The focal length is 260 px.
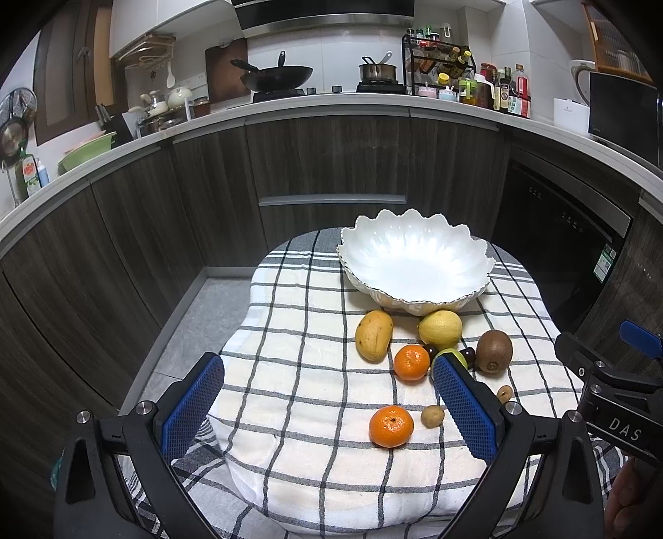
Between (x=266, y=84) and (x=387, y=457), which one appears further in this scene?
(x=266, y=84)

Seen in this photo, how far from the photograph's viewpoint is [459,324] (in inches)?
12.07

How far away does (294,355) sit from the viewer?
34.1 cm

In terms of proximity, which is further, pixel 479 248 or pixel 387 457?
pixel 479 248

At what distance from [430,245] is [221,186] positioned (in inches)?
33.10

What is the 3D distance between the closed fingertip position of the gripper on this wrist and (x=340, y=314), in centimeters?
26.9

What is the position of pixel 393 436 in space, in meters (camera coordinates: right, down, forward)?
(0.064, 0.152, 0.213)

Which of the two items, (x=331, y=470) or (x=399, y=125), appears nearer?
(x=331, y=470)

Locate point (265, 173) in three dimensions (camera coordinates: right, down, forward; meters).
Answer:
(-0.242, -0.412, 0.892)

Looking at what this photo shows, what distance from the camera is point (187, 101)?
0.971 meters

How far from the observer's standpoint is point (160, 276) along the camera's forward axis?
885mm

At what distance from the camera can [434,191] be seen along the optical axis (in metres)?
0.871

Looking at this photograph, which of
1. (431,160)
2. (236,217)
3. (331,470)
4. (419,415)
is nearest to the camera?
(331,470)

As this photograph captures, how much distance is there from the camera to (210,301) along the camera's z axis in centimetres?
115.3

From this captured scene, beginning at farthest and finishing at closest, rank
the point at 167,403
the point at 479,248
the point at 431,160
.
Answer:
1. the point at 431,160
2. the point at 479,248
3. the point at 167,403

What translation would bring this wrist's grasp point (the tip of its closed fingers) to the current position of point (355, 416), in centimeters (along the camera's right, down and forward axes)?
(3.1, 12.1, 13.4)

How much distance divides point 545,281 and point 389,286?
56.9cm

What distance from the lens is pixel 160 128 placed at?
1023 millimetres

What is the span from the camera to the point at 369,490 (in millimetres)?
193

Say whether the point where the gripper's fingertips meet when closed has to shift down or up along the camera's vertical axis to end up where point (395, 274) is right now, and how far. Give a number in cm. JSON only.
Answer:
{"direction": "up", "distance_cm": 4.9}

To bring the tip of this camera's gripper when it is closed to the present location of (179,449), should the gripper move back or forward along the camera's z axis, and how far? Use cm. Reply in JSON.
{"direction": "back", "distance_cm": 7.0}

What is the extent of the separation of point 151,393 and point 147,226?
649 mm

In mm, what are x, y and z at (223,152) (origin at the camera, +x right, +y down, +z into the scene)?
(-404, -499, 834)

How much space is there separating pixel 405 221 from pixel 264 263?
31.1 centimetres

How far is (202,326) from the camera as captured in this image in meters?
1.029

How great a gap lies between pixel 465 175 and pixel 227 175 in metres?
0.923

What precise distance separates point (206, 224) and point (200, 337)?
0.503 m
